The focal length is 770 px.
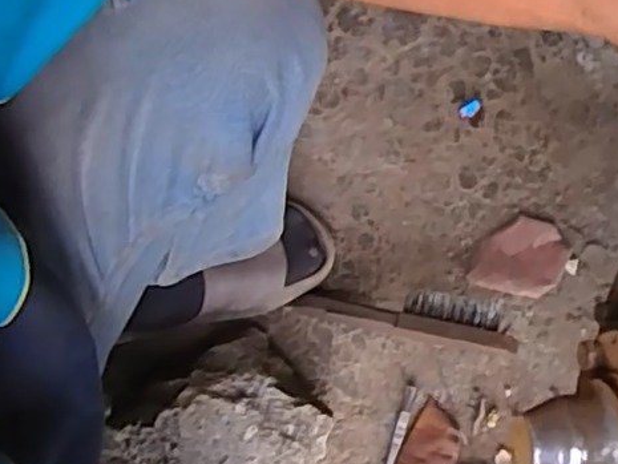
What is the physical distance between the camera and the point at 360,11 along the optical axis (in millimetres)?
905

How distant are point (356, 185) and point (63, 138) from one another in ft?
1.577

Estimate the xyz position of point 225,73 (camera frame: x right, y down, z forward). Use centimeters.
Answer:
(-4.0, -7.6, 37.2)

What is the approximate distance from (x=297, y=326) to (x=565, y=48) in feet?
1.511

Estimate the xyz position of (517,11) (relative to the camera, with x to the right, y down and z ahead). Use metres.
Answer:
(0.083, -0.087, 0.305)

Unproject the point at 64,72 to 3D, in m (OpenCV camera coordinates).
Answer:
(-0.124, -0.081, 0.394)

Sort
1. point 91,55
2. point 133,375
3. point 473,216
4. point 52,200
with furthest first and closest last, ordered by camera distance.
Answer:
point 473,216, point 133,375, point 52,200, point 91,55

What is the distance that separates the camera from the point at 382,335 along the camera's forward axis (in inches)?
31.93

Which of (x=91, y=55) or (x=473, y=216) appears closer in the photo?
(x=91, y=55)

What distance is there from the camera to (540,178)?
0.868 m

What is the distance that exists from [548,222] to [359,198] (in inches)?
8.34

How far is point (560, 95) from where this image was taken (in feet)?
2.958

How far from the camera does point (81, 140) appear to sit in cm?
40.5

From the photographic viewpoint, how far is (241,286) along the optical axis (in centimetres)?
75.2

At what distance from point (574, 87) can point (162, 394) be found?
0.586m

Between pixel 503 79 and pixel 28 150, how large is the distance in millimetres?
627

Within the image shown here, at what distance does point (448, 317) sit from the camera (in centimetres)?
75.5

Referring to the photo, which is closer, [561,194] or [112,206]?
[112,206]

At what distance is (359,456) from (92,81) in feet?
1.694

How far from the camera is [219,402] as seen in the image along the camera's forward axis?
0.677 meters

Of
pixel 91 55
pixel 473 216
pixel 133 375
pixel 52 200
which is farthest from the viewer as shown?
pixel 473 216

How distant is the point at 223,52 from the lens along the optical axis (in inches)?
14.46
